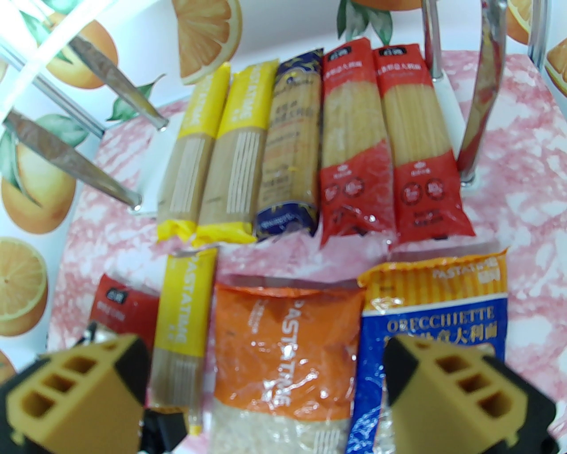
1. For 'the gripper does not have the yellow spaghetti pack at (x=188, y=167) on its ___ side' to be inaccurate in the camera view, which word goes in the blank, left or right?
Left
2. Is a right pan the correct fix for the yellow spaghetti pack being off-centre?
No
